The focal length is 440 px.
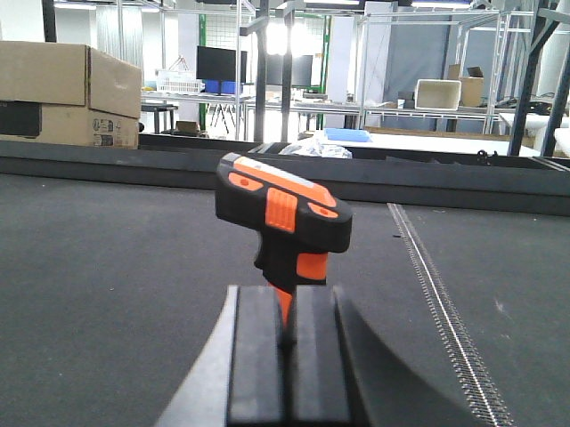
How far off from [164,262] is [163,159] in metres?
0.435

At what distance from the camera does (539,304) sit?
521mm

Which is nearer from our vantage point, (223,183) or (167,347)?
(223,183)

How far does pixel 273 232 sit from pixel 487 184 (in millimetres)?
732

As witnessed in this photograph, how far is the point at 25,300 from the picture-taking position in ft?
1.552

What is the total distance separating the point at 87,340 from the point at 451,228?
61.5 cm

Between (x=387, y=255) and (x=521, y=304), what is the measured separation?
18.2cm

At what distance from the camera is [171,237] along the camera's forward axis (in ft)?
2.203

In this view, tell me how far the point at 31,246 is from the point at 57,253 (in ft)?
0.174

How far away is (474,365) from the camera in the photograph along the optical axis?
1.315 ft

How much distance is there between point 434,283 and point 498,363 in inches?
6.41

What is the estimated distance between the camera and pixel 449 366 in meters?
0.398

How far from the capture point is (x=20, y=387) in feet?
1.117

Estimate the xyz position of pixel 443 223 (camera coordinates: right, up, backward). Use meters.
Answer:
(0.294, -0.041, -0.803)

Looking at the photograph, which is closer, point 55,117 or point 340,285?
point 340,285

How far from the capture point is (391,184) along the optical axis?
918mm

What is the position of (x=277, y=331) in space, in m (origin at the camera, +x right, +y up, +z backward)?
(-0.001, -0.030, -0.100)

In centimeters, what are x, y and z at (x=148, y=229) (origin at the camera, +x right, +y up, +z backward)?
(-21.5, -4.6, -70.3)

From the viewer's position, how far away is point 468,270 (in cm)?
60.5

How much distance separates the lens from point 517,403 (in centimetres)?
35.5

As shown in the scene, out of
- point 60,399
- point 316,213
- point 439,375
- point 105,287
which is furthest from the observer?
point 105,287

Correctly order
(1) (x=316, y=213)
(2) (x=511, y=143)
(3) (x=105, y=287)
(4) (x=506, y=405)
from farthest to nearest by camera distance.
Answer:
(2) (x=511, y=143) → (3) (x=105, y=287) → (4) (x=506, y=405) → (1) (x=316, y=213)

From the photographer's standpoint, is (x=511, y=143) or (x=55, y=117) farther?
(x=511, y=143)
